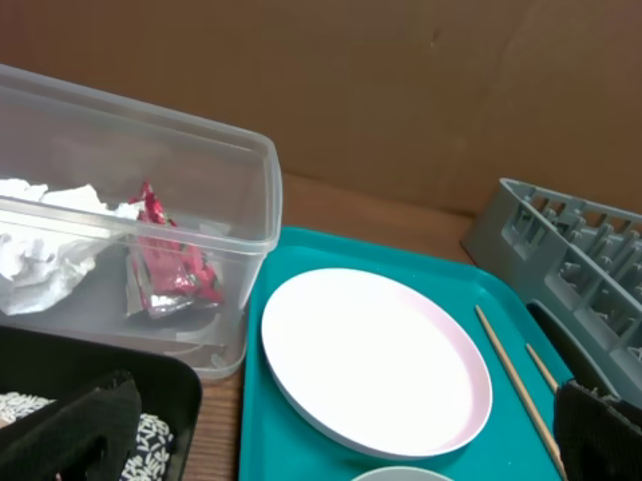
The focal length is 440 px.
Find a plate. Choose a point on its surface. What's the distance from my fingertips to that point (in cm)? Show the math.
Where the fingertips would meet: at (345, 395), depth ≈ 9.5 cm
Plate: at (376, 361), depth ≈ 34.7 cm
Ahead = object depth - fingertip depth = 34.7 - 9.5 = 25.2 cm
Right of the fingertips ≈ 2.2 cm
Down from the fingertips ≈ 6.2 cm
Distance = √(ahead² + right² + down²) = √(25.2² + 2.2² + 6.2²) = 26.0 cm
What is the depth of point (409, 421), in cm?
30.8
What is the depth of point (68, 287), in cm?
26.9
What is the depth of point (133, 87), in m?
0.528
